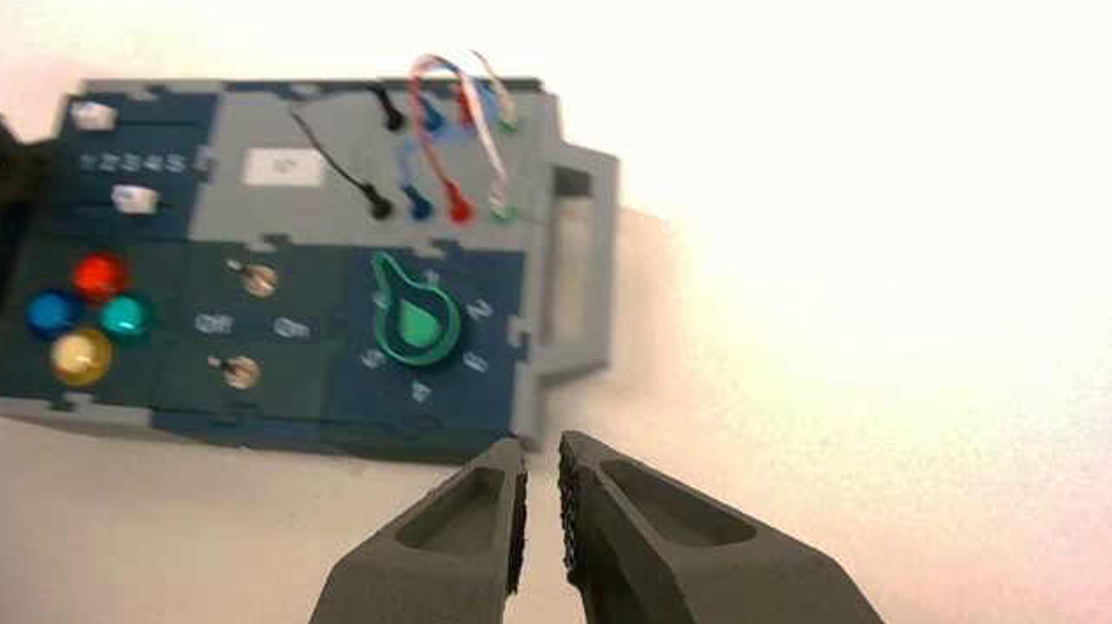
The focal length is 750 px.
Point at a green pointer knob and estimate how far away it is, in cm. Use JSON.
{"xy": [417, 322], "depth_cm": 38.2}
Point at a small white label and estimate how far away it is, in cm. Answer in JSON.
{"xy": [277, 167], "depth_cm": 43.3}
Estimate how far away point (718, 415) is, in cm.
44.4
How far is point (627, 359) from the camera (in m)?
0.46
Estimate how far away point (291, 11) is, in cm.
57.5
